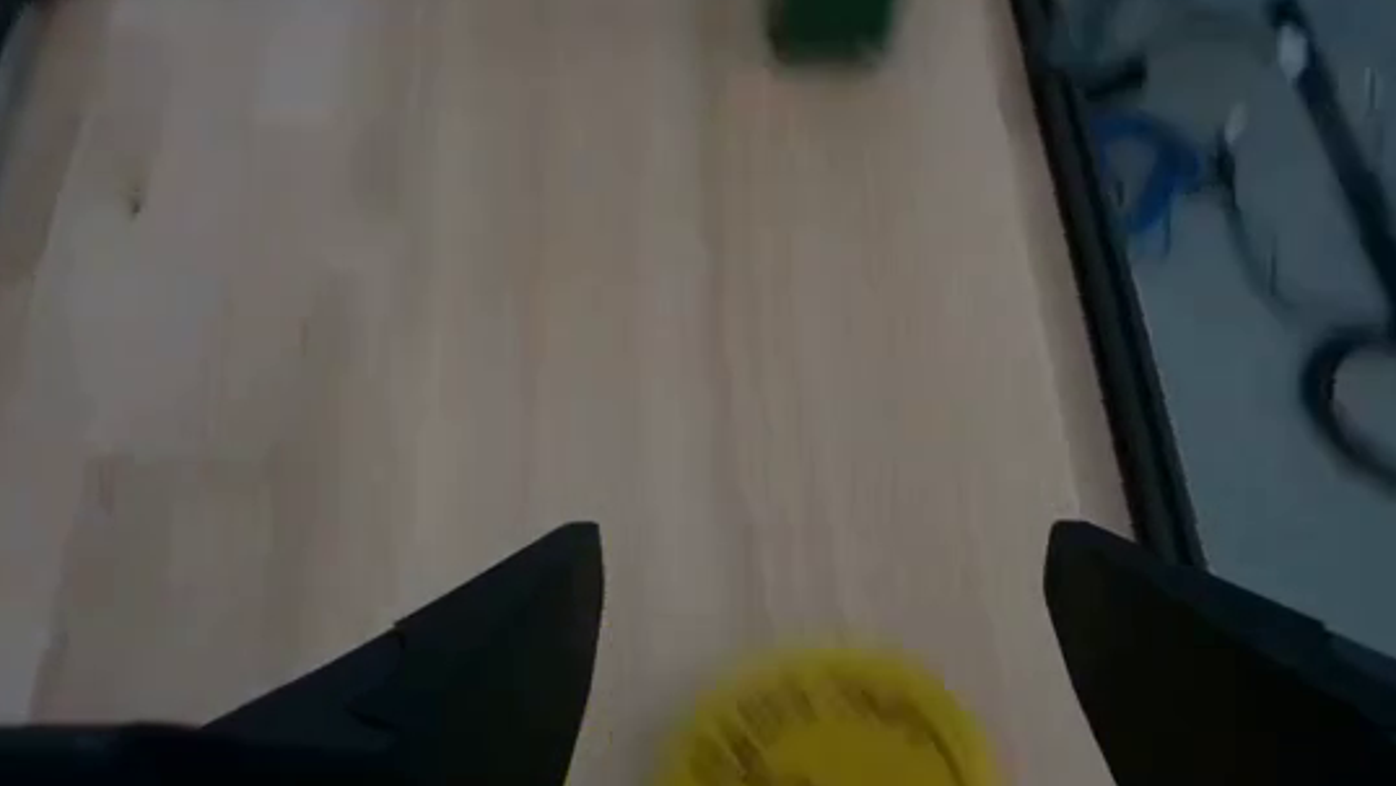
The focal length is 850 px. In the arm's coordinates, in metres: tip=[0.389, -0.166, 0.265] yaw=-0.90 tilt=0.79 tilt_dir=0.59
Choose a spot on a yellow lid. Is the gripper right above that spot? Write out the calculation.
Yellow lid: pixel (826, 776)
Where the gripper would land: (753, 670)
Gap right in the image: about 0.016 m
Gap up in the image: about -0.024 m
Image right, in the arm's axes = (cos(yaw), sin(yaw)) = (cos(-0.90), sin(-0.90)) = (0.622, -0.783)
Image up, in the arm's axes = (-sin(yaw), cos(yaw)) = (0.783, 0.622)
Move = gap right * image right + gap up * image up = 0.016 * (0.622, -0.783) + (-0.024) * (0.783, 0.622) = (-0.009, -0.027) m
Target = tip + move = (0.389, -0.166) + (-0.009, -0.027) = (0.380, -0.193) m
Length of the move = sqrt((-0.009)^2 + (-0.027)^2) = 0.028 m
Lined up (within 0.02 m)? 0.028 >= 0.02, so no
